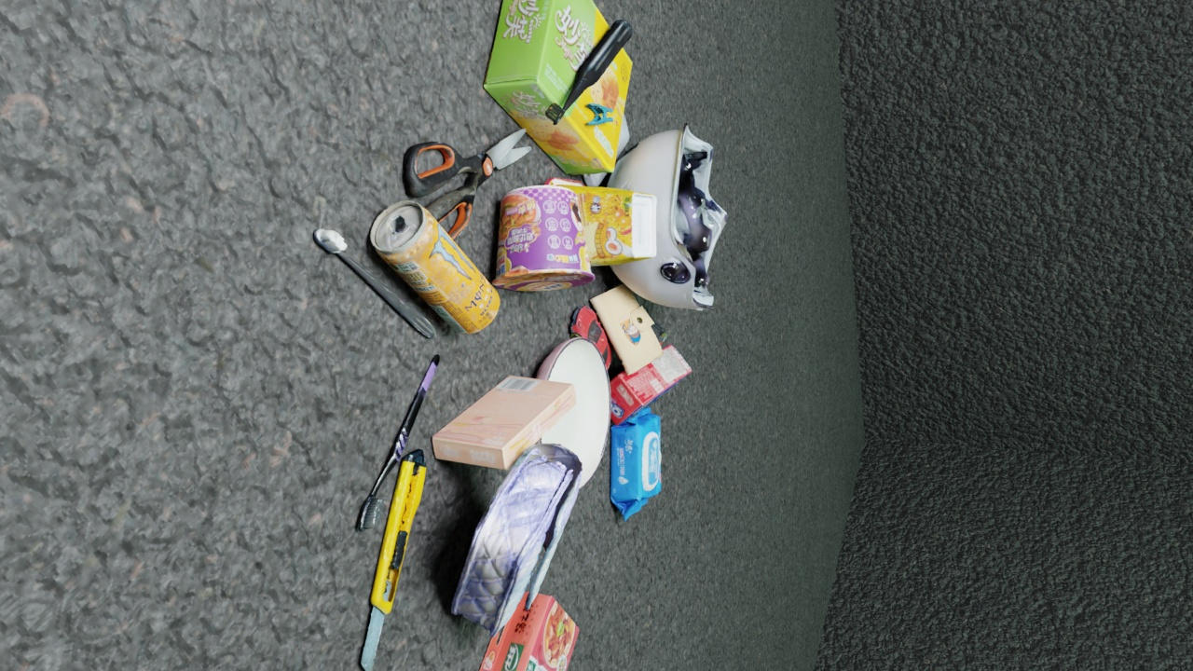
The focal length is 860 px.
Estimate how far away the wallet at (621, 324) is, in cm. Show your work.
Edges: (610, 289), (648, 364)
True size ≈ 11.5 cm
Size in the image = √((648 - 610)² + (364 - 289)²) = 84 px
Distance from the camera = focal length × true size / size in the image = 860 × 11.5 / 84 = 117.7 cm
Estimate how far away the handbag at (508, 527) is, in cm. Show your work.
Edges: (554, 444), (480, 626)
True size ≈ 19.6 cm
Size in the image = √((554 - 480)² + (626 - 444)²) = 196 px
Distance from the camera = focal length × true size / size in the image = 860 × 19.6 / 196 = 86.0 cm
